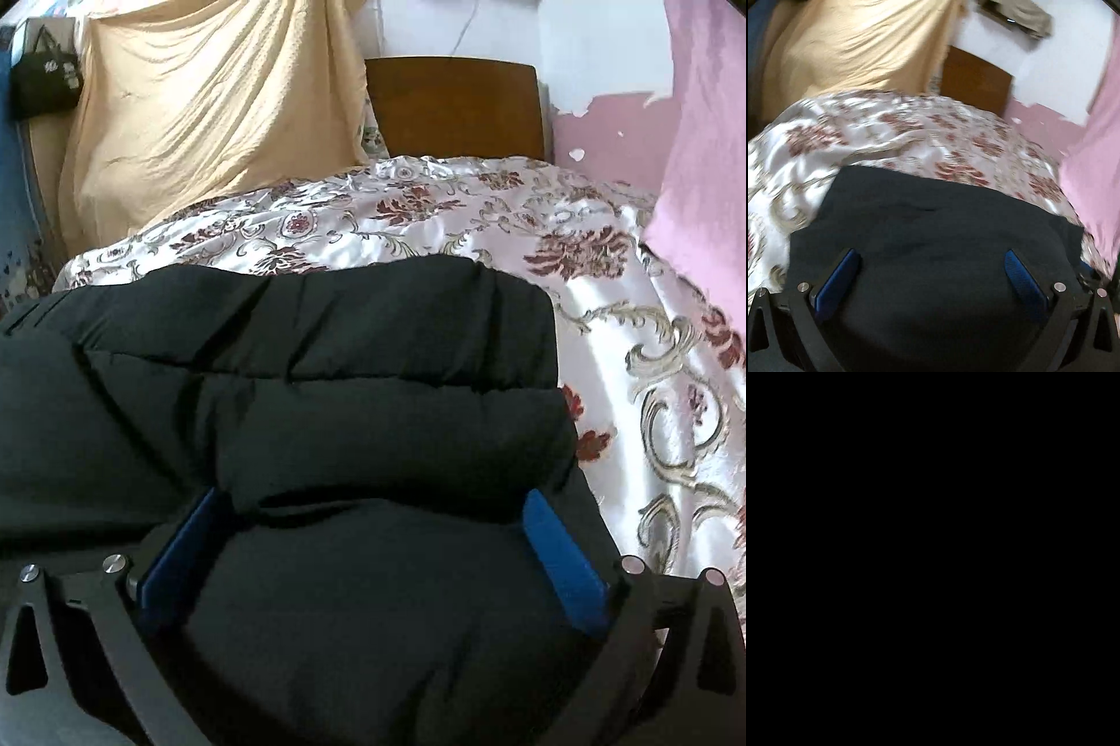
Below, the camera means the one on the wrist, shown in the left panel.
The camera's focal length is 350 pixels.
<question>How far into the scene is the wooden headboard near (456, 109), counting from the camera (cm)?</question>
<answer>109.3 centimetres</answer>
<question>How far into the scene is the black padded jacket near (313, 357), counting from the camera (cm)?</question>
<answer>11.7 centimetres</answer>
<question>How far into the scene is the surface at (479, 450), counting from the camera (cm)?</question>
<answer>9.9 centimetres</answer>
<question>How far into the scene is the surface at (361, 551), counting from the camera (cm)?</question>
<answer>8.9 centimetres</answer>
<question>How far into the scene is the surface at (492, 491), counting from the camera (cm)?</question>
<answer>10.0 centimetres</answer>
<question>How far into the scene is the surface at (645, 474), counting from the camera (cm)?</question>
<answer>14.1 centimetres</answer>
